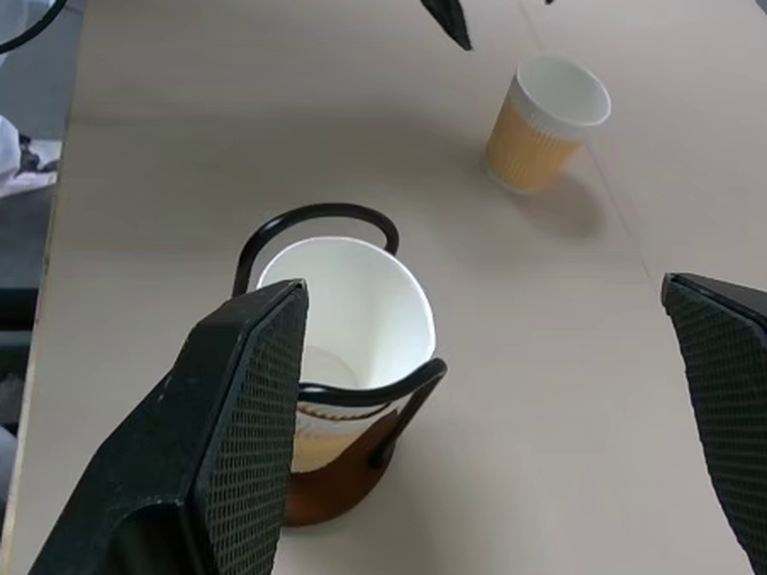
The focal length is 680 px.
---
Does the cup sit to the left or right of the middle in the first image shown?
Right.
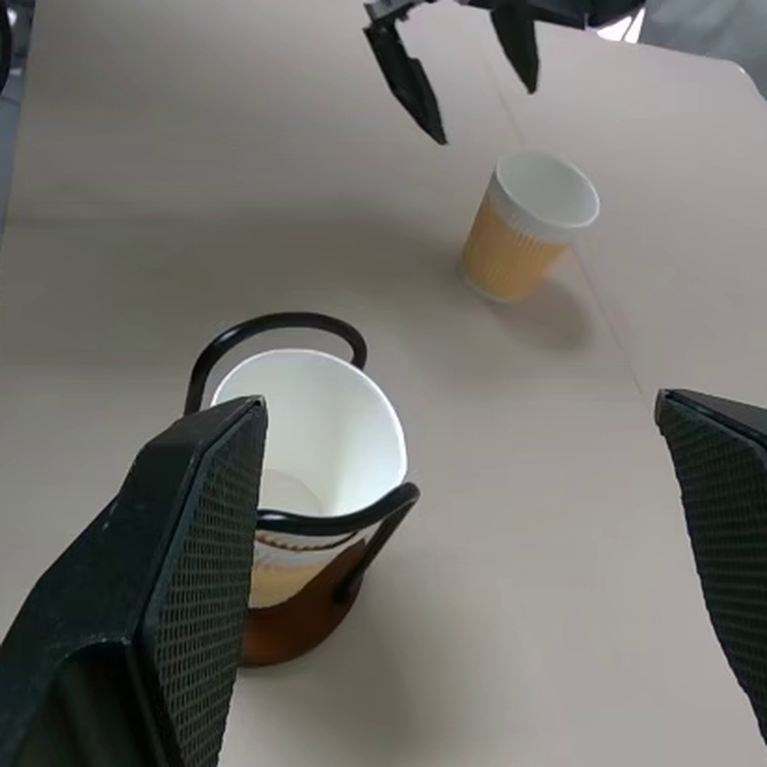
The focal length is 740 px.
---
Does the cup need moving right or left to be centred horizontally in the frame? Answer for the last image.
Left.
